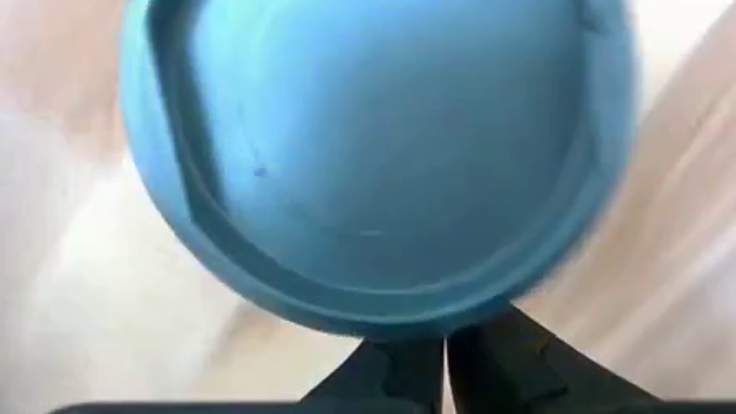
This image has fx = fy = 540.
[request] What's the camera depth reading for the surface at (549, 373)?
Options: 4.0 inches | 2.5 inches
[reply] 2.5 inches
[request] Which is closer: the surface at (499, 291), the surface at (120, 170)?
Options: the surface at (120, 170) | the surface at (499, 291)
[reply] the surface at (499, 291)
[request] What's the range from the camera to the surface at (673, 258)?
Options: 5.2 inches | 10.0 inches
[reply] 5.2 inches
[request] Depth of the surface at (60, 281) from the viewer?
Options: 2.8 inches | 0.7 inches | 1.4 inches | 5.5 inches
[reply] 5.5 inches
